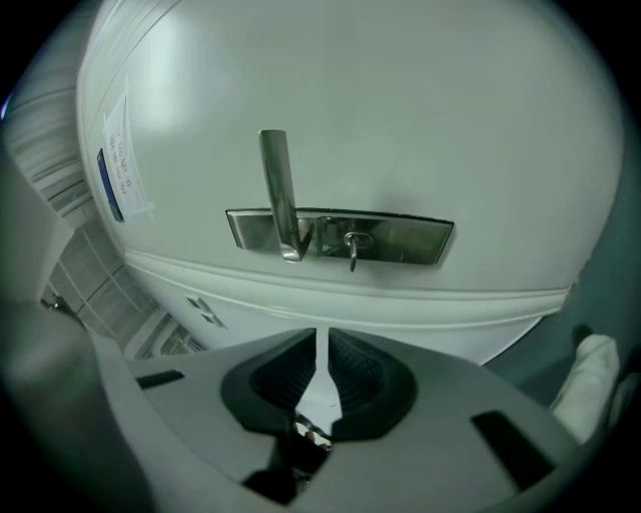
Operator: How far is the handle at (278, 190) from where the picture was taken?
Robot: The depth is 4.3 inches.
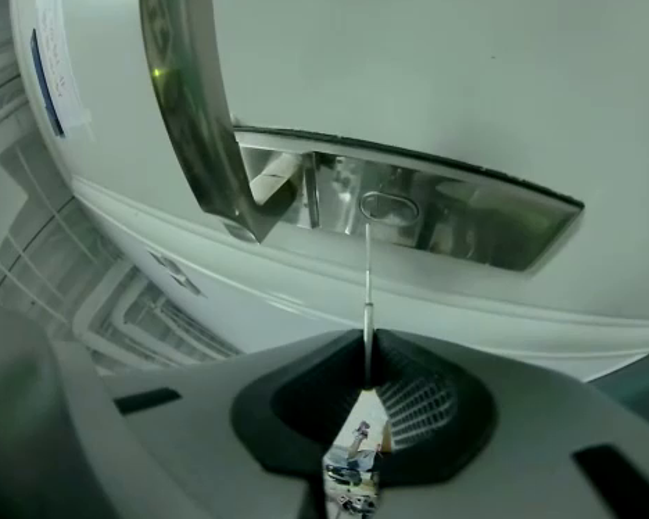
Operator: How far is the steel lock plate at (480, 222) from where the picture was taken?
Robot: The depth is 4.1 inches.
